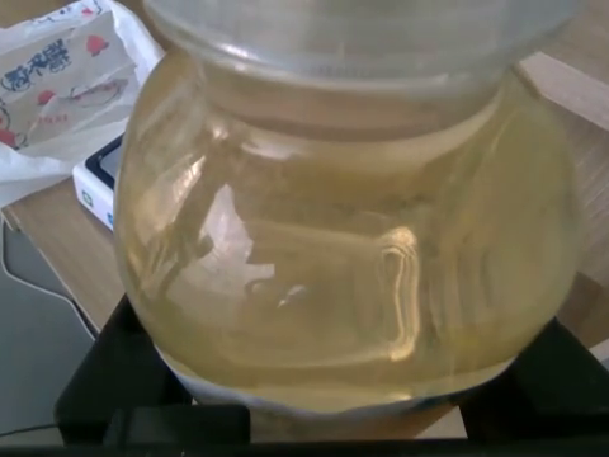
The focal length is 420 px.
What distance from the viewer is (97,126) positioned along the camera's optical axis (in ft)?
1.809

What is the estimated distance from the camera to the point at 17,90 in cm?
54.1

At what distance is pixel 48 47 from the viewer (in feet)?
1.790

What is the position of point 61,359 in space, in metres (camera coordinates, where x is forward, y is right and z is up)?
(1.021, -0.622, -0.337)

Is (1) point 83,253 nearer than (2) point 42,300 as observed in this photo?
Yes

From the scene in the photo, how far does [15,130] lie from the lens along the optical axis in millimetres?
527

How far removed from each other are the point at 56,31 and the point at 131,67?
10.7 centimetres

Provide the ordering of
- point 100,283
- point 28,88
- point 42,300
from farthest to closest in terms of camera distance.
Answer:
point 42,300
point 28,88
point 100,283

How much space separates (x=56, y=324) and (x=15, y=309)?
127mm

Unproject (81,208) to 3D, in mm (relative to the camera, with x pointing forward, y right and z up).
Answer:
(471, -261, 23)

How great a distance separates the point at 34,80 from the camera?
1.804 ft

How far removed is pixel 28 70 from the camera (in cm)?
54.2

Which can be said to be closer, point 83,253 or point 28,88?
point 83,253

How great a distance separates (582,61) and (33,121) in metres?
0.617

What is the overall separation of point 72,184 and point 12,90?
0.184 meters

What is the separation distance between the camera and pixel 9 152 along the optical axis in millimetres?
434

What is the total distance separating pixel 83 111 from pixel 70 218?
195 millimetres

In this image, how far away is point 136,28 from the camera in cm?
54.4

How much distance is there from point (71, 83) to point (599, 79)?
61.8cm

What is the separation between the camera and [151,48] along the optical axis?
539mm

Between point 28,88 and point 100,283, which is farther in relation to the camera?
point 28,88

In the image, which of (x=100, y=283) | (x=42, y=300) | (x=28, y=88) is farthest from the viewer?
(x=42, y=300)

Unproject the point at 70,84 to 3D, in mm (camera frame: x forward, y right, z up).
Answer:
(577, -338, 209)
